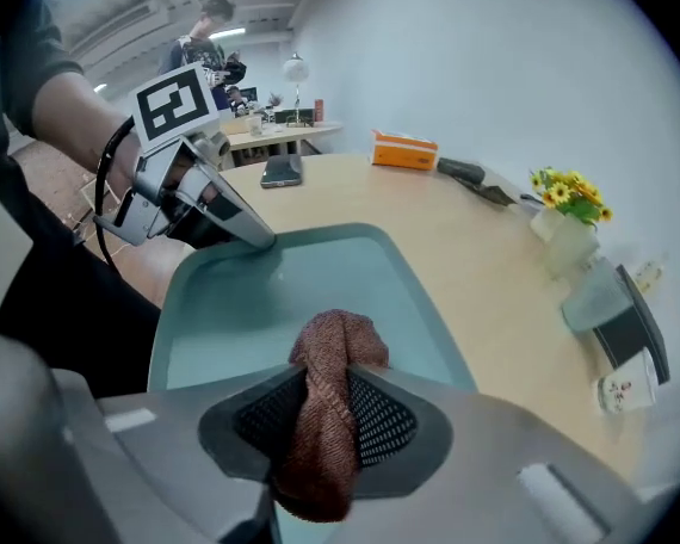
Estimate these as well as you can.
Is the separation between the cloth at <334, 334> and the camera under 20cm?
Yes
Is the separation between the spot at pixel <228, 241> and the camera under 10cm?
No
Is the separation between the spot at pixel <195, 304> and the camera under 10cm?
No
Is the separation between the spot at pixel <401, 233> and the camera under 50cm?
Yes
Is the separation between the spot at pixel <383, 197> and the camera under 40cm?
Yes
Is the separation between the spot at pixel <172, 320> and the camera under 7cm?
No
